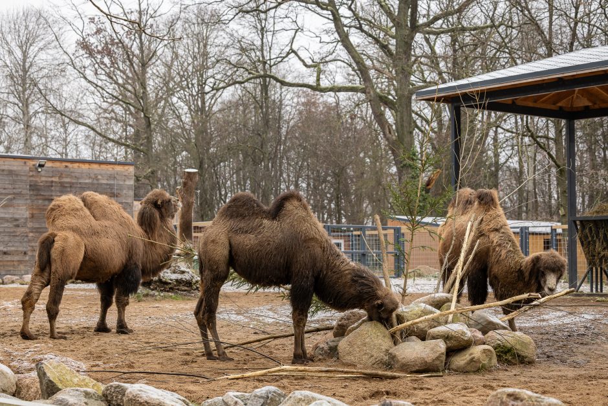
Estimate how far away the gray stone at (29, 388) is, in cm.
545.7
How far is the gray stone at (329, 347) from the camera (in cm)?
697.9
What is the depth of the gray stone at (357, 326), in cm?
705.9
